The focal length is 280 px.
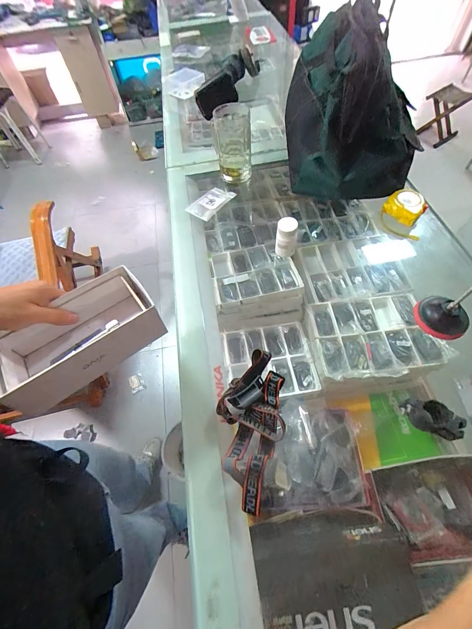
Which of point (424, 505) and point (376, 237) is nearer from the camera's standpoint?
point (424, 505)

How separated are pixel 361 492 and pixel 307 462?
0.104 m

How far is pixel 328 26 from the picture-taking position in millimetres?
664

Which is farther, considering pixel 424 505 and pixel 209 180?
pixel 209 180

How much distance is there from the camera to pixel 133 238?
1.847 meters

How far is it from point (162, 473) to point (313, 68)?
1.388 m

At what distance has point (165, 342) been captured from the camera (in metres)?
1.422

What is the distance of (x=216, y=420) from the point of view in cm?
39.7

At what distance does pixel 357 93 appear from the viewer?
1.519ft

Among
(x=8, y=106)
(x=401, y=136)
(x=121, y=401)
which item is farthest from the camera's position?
(x=8, y=106)

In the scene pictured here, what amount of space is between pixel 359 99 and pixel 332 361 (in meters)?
0.465

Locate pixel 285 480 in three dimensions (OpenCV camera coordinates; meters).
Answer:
(0.094, 0.312, 0.520)

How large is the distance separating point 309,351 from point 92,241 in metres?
1.805

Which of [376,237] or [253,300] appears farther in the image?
[376,237]

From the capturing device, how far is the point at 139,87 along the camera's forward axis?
2206 millimetres

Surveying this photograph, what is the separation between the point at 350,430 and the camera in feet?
1.866

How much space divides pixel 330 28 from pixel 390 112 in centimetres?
39.6

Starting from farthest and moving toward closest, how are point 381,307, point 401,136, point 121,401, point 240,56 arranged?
point 121,401 → point 240,56 → point 381,307 → point 401,136

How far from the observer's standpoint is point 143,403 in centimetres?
127.1

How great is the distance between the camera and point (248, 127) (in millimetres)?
588

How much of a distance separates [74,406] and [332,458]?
1181 mm

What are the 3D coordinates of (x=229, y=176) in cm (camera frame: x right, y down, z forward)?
(-1.5, -32.6, 65.5)

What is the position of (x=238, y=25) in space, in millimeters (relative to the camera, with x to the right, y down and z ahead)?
(13, -1393, 1334)
